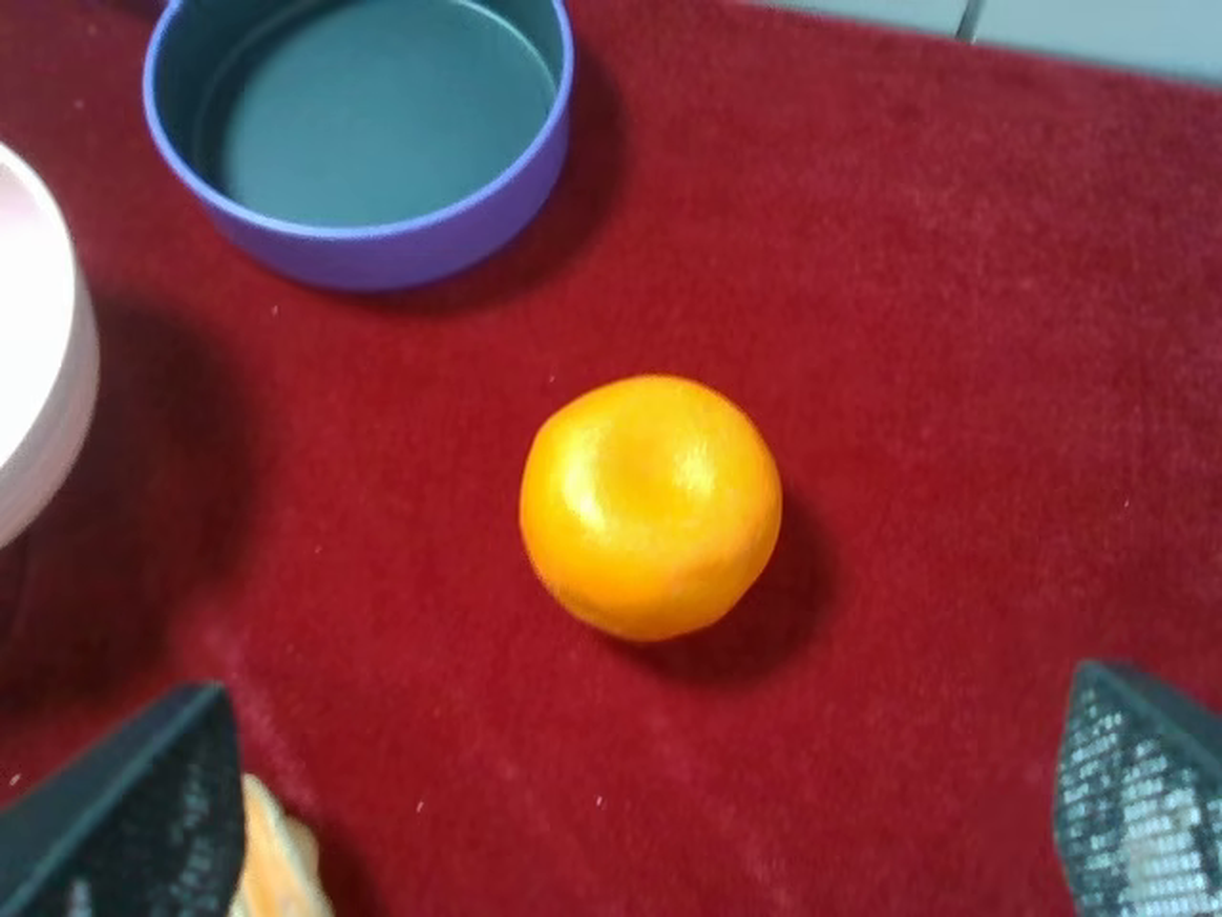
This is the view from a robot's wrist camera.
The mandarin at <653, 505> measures 7.3 centimeters across.
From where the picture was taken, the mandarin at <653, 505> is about 30.5 centimeters away.
